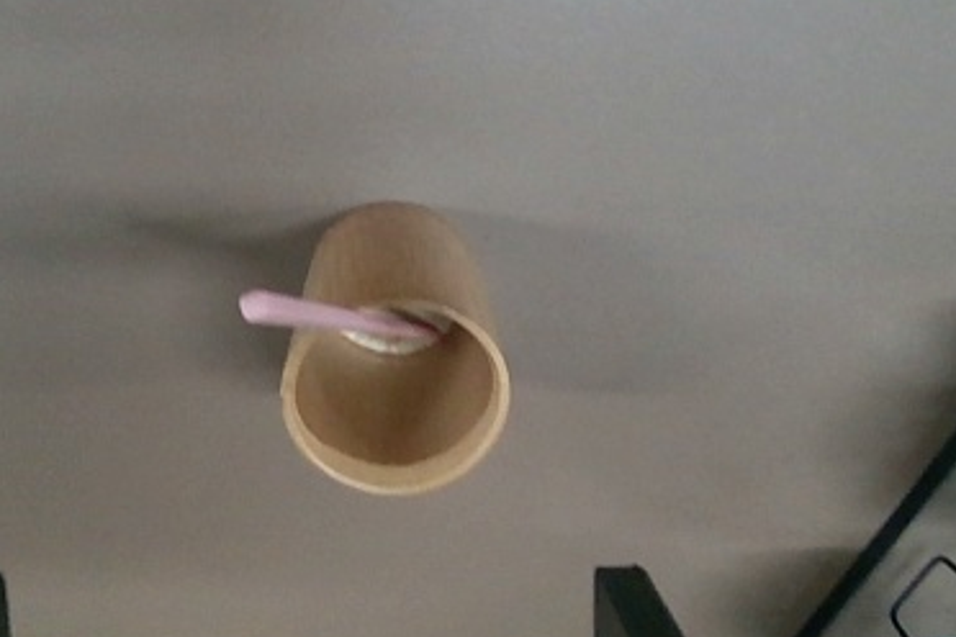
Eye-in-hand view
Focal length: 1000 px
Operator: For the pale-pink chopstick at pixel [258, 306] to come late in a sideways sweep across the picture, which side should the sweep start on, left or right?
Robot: Right
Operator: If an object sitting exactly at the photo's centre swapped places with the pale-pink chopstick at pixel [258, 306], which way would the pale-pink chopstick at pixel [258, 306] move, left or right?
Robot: Right
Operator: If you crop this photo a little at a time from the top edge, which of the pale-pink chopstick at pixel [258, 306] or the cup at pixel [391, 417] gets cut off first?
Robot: The pale-pink chopstick
